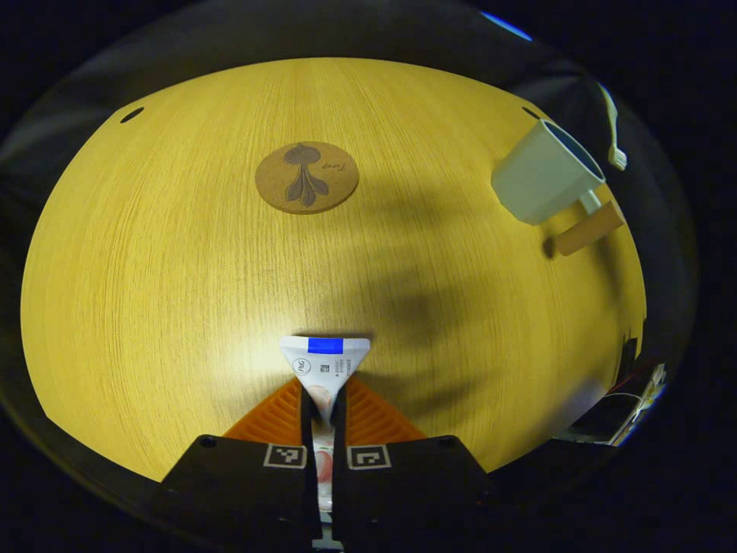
(1) Please report the distance between the lens and pixel x=297, y=393.
1. 11 cm
2. 23 cm
Solution: 1
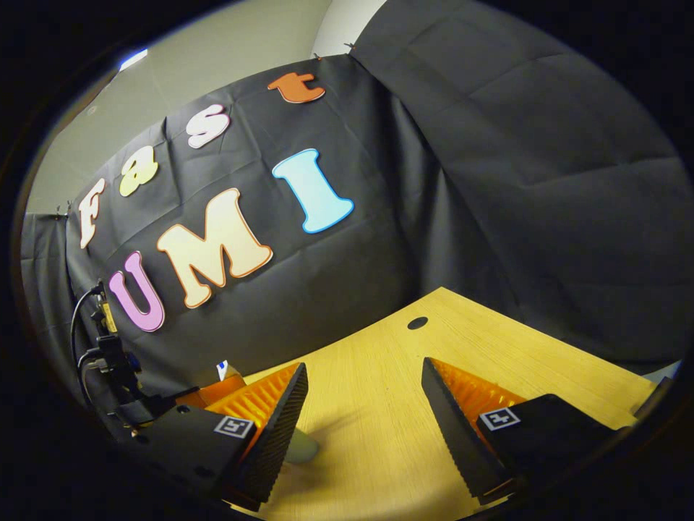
(2) Please report the distance between the lens and pixel x=283, y=362.
1. 40 cm
2. 69 cm
3. 23 cm
4. 14 cm
Solution: 2
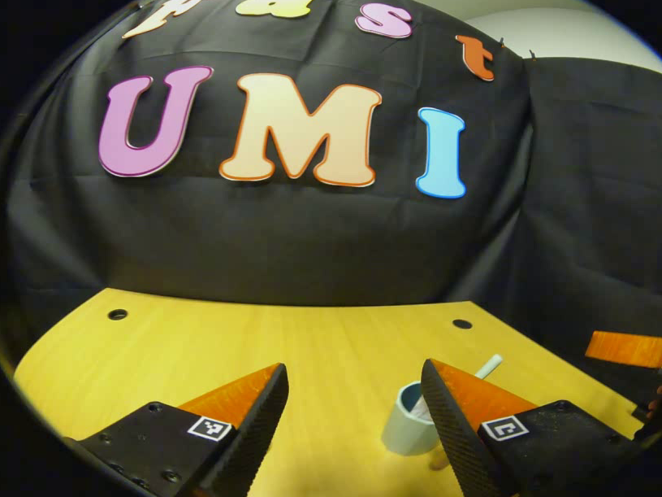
(3) Please report the distance between the lens and pixel x=298, y=69.
1. 50 cm
2. 96 cm
Solution: 1
